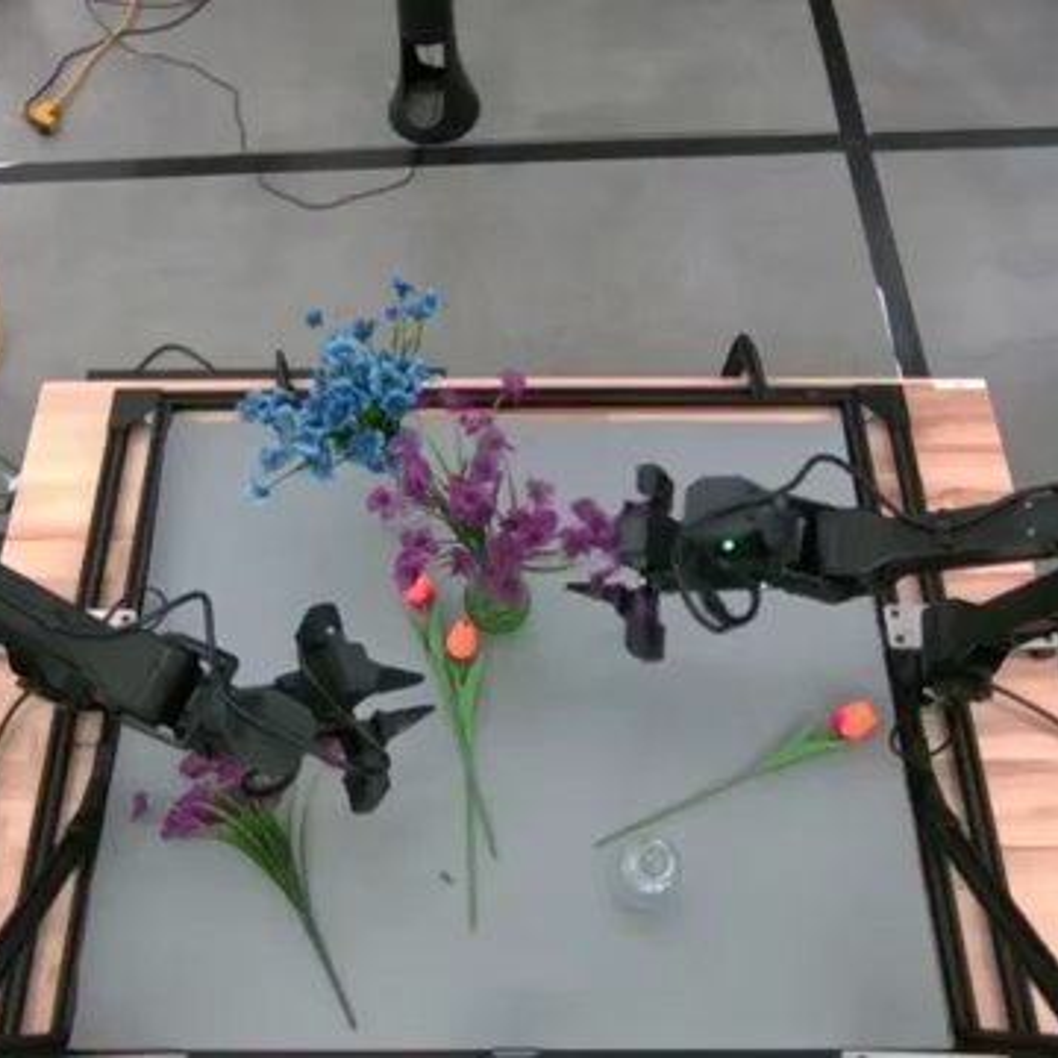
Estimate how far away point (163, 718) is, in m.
0.72
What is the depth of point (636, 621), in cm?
84.0
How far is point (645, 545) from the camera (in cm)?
80.3
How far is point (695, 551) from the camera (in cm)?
83.8
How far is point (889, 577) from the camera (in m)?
0.77
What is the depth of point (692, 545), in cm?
84.1
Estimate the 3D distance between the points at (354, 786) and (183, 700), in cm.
15.5
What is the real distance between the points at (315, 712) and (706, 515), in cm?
35.8
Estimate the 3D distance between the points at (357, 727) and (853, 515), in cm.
45.4
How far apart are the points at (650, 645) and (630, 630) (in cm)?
2.2
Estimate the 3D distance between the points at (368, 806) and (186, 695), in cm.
17.6
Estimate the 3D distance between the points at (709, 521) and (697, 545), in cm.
8.1
